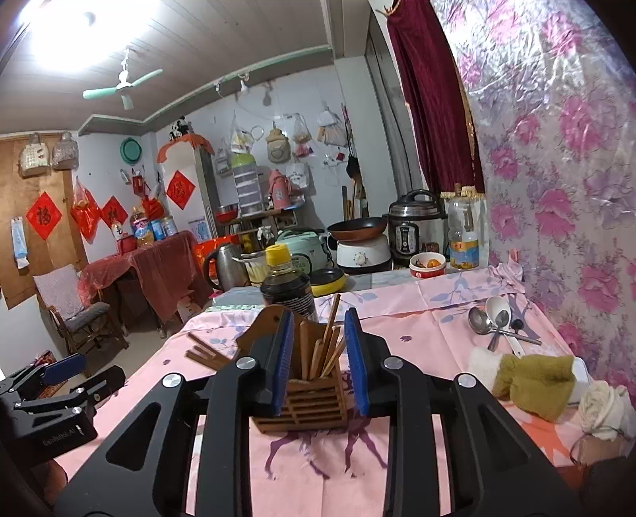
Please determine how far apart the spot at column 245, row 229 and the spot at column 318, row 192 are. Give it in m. 0.85
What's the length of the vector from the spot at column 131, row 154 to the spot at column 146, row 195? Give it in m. 0.60
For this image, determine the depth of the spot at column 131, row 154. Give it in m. 2.24
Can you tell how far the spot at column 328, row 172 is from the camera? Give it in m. 2.41
